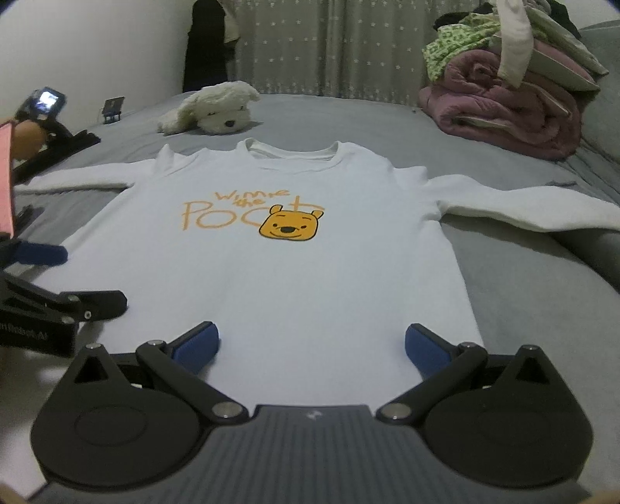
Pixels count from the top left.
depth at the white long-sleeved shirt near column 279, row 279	0.177 metres.
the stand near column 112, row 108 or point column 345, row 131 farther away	The stand near column 112, row 108.
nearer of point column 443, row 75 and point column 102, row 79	Point column 443, row 75.
